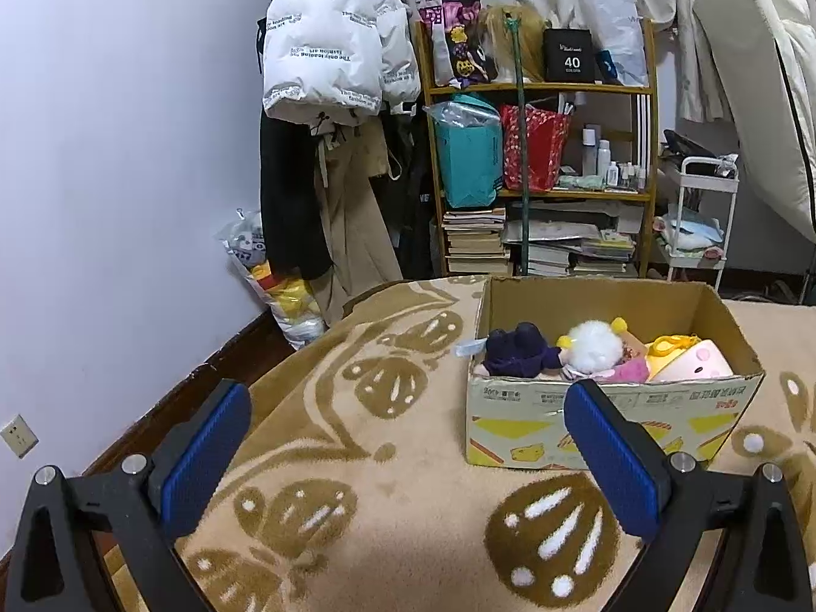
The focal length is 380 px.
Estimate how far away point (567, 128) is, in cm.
97.8
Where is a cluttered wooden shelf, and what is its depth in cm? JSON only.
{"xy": [541, 170], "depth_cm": 101.1}
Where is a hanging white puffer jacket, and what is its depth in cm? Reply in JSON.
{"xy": [334, 49], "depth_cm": 70.2}
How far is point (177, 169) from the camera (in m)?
0.895
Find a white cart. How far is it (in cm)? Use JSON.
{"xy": [698, 218], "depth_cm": 89.8}
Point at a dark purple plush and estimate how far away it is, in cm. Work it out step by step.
Pixel: (513, 348)
Endpoints: (482, 362), (548, 345)
Size in the image = sqrt((548 - 482)^2 + (362 - 345)^2) = 68 px
Physical size ≈ 4.6 cm
Depth = focal length * physical size / size in the image = 380 * 4.6 / 68 = 25.7 cm
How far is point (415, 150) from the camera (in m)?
1.214
